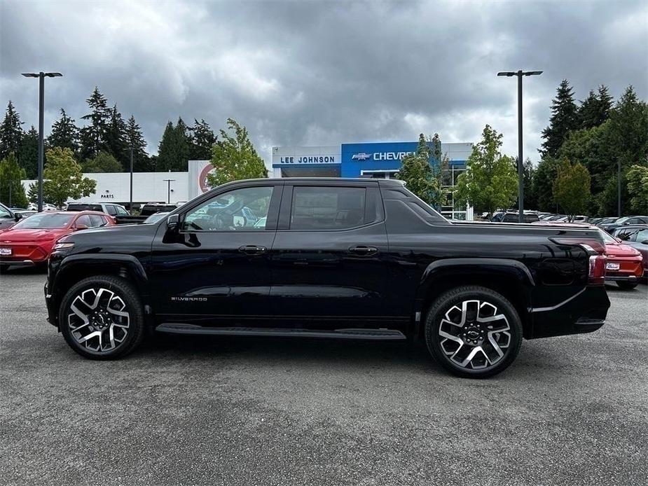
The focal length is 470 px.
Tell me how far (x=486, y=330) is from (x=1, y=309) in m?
6.97

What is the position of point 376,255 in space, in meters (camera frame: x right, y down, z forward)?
(0.47, 0.11, 4.21)

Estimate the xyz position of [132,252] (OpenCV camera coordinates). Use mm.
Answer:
(-1835, 90, 4473)

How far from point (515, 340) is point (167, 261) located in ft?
10.6

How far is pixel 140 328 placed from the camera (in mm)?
4504

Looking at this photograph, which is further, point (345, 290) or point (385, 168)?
point (385, 168)

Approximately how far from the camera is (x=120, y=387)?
391cm

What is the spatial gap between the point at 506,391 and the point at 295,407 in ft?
5.91

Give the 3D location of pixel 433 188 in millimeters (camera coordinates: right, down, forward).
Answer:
(5619, -2809, 23906)

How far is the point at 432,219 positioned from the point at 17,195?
59.4 metres

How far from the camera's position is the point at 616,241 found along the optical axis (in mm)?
10625

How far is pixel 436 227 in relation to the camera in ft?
14.1

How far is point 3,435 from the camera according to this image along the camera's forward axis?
3.08 metres

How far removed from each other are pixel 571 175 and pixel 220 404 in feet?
142

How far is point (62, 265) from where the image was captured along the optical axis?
457cm

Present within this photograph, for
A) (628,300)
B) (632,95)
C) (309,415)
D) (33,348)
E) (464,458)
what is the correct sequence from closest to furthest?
(464,458)
(309,415)
(33,348)
(628,300)
(632,95)

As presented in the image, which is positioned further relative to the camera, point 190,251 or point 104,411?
point 190,251

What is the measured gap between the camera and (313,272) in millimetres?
4242

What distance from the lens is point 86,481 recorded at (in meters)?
2.58

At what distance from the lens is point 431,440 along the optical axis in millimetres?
3082

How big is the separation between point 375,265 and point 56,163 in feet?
146

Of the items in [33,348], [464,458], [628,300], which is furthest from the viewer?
[628,300]

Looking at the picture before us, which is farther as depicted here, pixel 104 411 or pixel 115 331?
pixel 115 331
